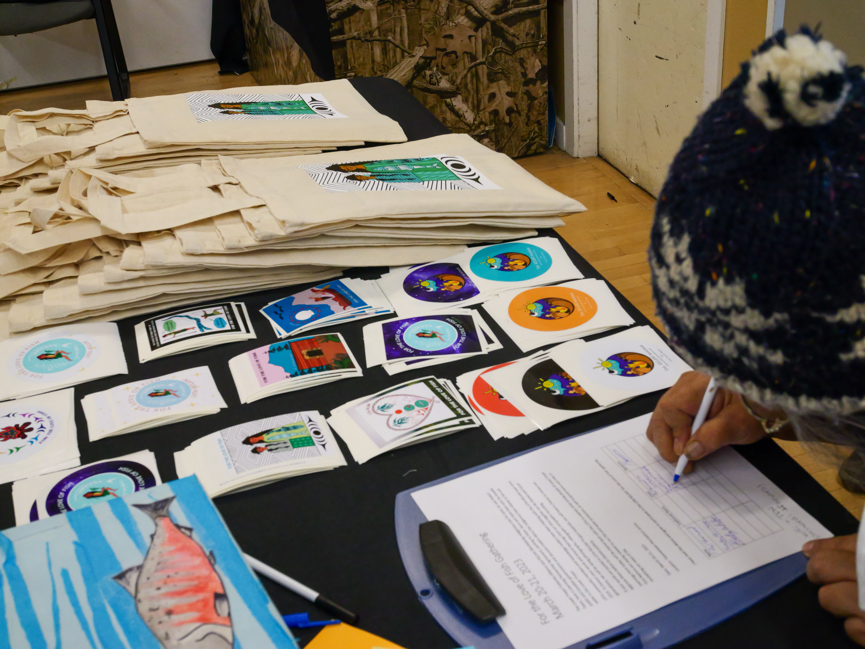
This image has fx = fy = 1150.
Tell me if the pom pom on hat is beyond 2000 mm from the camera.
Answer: nope
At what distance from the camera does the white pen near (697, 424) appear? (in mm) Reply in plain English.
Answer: Maybe 1177 mm.
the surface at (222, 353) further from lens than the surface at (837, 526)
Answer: yep
